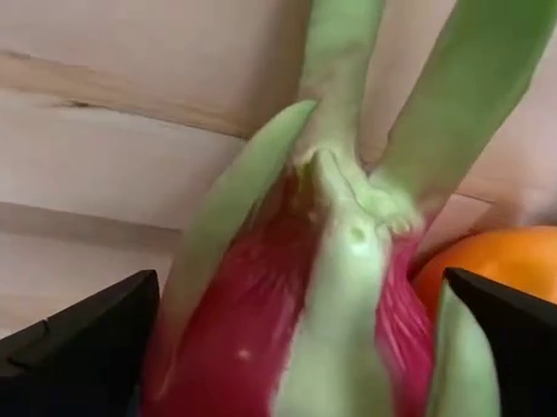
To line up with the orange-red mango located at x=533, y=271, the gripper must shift right.
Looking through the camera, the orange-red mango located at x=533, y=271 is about 11.4 cm away.
